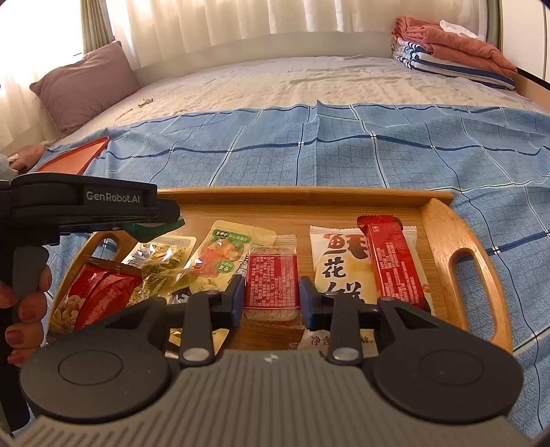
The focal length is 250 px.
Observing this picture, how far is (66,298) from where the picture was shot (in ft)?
0.42

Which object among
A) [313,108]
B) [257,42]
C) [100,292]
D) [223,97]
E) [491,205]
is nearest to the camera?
[100,292]

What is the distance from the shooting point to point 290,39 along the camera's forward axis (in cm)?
108.1

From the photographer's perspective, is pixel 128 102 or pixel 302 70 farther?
pixel 128 102

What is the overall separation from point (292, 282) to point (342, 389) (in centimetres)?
9.5

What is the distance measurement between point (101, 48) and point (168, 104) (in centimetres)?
88.9

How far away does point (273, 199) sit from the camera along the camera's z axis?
25.9 cm

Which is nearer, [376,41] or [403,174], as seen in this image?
[403,174]

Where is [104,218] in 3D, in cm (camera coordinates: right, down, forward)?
(-8.6, -0.1, 11.1)

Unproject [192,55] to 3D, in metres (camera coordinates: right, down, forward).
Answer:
(-0.449, -0.931, 1.190)

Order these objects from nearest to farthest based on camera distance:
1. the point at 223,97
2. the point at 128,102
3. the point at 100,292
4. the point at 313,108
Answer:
the point at 100,292
the point at 313,108
the point at 223,97
the point at 128,102

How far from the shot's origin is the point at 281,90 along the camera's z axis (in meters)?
0.64

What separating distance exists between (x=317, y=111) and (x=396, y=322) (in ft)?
1.46

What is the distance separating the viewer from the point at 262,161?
336 millimetres

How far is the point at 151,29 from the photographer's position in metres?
1.07

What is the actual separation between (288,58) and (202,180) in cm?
108.3

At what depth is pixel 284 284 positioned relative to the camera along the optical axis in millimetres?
139

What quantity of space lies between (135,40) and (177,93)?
2.600 ft

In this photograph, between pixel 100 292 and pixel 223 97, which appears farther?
pixel 223 97

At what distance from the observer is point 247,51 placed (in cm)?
115.6

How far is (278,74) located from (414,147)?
0.69 m

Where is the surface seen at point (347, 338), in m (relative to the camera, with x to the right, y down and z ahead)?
(0.021, 0.033, 0.064)

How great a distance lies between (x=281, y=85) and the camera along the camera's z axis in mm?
683
